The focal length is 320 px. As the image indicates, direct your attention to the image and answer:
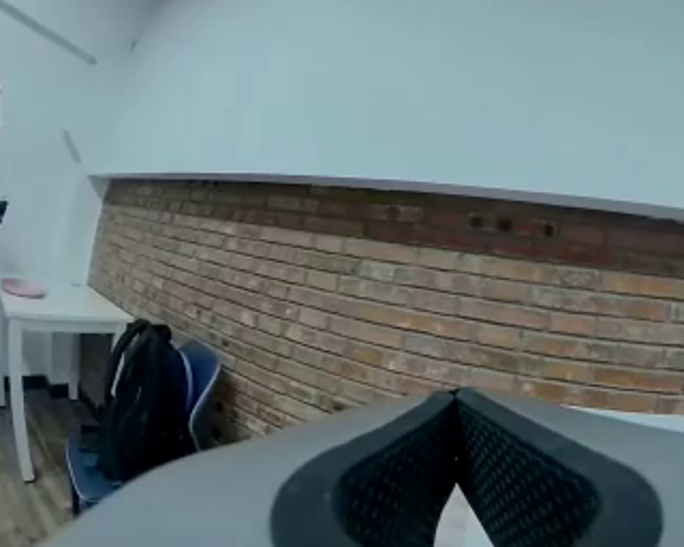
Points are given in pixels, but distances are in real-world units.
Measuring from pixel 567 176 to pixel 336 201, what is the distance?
27.78 inches

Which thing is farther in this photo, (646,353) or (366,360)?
(366,360)

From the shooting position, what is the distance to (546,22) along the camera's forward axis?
0.60m

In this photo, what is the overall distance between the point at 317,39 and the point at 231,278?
3.045ft

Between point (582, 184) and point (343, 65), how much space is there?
817 millimetres

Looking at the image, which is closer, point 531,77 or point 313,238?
point 531,77

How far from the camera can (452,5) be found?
0.76 m

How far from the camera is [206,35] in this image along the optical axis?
1450 millimetres

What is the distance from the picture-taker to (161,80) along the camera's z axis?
160.3 centimetres

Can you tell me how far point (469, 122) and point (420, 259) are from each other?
39.7cm

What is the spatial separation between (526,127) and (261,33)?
118.4 cm

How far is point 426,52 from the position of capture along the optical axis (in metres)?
0.79

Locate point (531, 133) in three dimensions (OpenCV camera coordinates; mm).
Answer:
(431, -333, 623)

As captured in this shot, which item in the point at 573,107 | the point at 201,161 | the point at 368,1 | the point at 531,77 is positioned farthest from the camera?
the point at 201,161

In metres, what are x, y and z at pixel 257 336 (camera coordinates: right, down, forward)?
(-0.296, 0.218, 1.162)

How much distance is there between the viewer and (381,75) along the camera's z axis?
0.86 m

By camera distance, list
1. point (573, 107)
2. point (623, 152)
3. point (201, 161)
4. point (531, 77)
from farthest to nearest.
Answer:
point (201, 161), point (531, 77), point (573, 107), point (623, 152)

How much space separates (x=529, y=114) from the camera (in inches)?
24.69

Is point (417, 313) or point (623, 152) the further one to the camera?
point (417, 313)

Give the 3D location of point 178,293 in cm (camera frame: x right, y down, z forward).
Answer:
(-71.6, 9.5, 143.6)

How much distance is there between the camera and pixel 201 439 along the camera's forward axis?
110.6cm

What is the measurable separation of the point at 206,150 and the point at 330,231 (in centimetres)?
63.1

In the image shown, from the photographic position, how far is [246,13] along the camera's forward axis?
4.242 feet
